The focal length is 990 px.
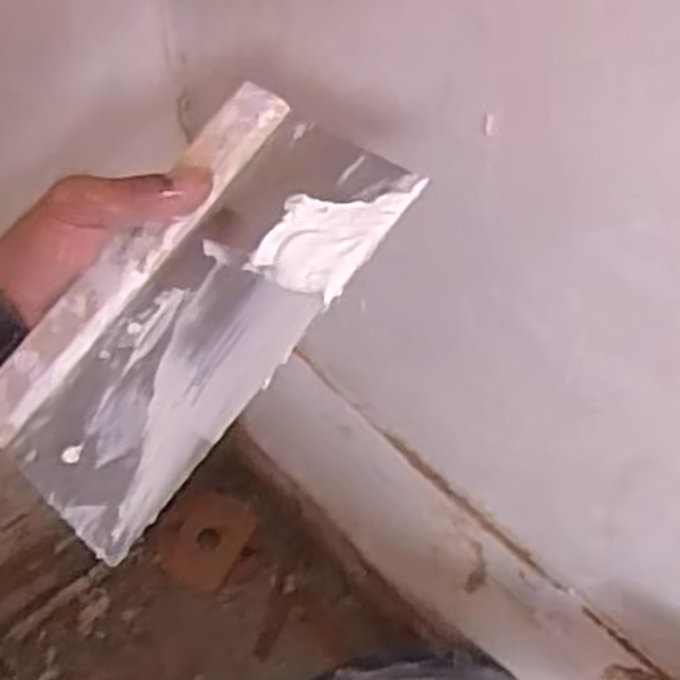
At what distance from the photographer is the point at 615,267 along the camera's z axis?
0.436 meters

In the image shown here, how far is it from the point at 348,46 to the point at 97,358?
0.700 feet

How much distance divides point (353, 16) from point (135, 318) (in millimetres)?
197

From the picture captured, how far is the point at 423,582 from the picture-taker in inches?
31.66

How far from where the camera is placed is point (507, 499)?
62.4 centimetres

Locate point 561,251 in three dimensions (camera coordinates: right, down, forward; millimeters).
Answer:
(102, -40, 457)

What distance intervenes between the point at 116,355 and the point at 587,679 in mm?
431

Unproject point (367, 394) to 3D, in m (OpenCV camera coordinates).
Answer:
(0.020, 0.039, 0.698)

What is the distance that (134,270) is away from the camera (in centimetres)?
44.2

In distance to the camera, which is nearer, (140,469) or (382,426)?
(140,469)

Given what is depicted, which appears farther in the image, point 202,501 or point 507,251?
point 202,501

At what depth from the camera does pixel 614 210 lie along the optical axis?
16.63 inches

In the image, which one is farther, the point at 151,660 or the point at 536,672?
the point at 151,660

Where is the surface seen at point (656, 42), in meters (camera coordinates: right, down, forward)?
(0.115, -0.108, 0.366)

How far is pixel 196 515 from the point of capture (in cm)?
100.0

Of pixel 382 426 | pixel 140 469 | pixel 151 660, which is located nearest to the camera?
pixel 140 469

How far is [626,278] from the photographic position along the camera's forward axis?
43.5 centimetres

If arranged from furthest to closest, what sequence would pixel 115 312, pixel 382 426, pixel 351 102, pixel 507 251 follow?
1. pixel 382 426
2. pixel 351 102
3. pixel 507 251
4. pixel 115 312

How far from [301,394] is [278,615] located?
271mm

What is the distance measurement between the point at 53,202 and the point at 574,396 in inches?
10.71

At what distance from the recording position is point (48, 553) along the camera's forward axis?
2.879 feet

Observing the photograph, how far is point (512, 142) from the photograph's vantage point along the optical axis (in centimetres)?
44.8

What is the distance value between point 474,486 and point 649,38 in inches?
13.82
